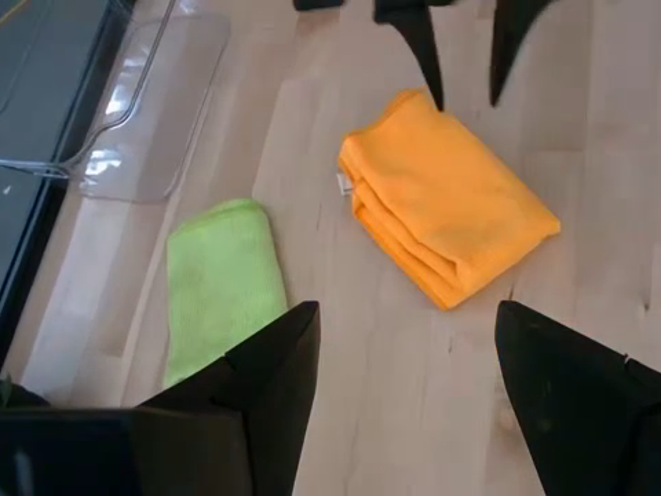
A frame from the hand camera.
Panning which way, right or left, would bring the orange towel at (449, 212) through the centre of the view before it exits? Right
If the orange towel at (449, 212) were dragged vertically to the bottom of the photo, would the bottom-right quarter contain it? Yes
